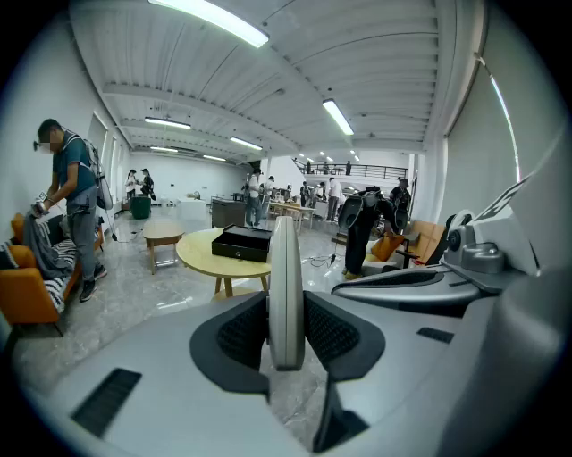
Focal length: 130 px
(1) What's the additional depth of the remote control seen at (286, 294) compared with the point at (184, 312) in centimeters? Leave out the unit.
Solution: 3
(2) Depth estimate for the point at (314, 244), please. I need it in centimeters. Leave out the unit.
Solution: 344
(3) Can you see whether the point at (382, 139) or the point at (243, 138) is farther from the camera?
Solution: point at (243, 138)
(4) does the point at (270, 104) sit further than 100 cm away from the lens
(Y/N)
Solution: Y
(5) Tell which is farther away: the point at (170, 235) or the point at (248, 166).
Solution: point at (248, 166)
